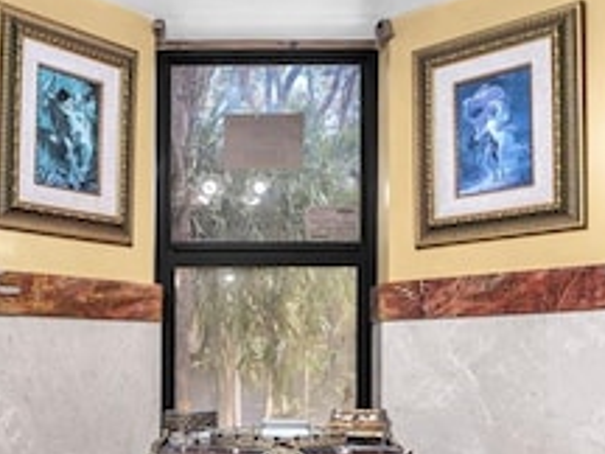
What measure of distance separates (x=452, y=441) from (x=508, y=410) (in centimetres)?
18

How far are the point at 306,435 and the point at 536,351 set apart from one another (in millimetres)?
634

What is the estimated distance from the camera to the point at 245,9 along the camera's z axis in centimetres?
250

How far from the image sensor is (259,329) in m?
2.60

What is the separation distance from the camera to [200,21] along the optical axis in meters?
2.53

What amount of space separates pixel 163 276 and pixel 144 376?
1.25 ft

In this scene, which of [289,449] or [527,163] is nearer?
[289,449]

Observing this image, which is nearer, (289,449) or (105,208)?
(289,449)

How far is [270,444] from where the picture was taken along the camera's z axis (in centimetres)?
196

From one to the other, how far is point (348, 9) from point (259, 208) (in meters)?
0.63

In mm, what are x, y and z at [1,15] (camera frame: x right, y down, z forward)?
(-781, -542, 2093)

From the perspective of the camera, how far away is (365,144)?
2.71 meters

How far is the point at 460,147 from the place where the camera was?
2.46m

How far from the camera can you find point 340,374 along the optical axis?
2603mm

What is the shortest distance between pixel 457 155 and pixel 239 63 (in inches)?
29.4

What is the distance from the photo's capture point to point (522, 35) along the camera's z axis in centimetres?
237

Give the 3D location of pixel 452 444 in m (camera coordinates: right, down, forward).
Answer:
(0.40, 0.61, 2.31)

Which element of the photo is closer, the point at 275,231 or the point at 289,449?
the point at 289,449

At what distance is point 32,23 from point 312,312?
46.9 inches

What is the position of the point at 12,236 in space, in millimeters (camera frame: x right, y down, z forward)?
(-750, 23, 2033)

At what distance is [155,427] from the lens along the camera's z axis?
232 centimetres
